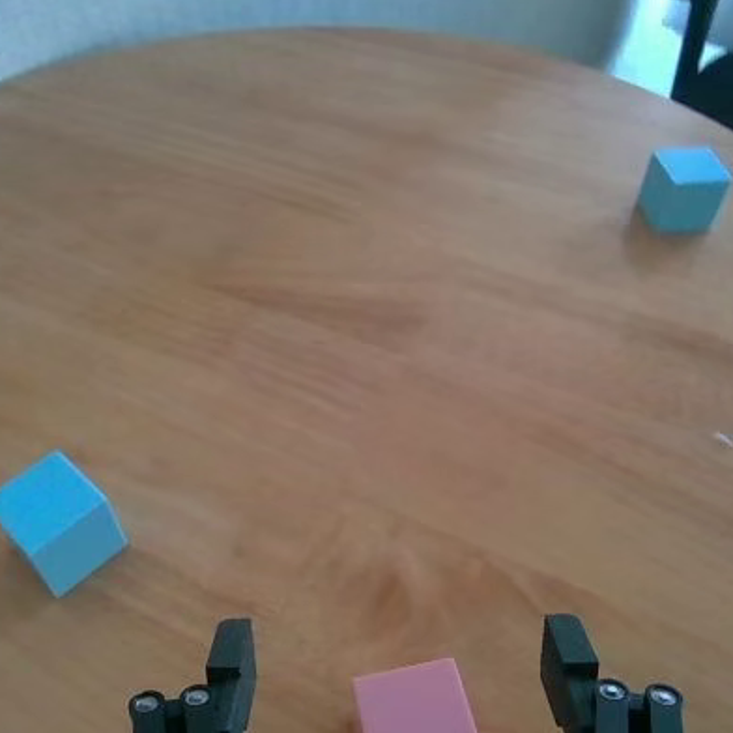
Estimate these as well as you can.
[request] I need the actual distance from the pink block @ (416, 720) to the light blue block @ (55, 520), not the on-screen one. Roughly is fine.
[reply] Just about 13 centimetres.
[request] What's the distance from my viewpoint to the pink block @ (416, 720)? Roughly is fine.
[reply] 20 centimetres from the camera.
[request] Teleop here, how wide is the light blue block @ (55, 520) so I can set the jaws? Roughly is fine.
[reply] roughly 3 centimetres
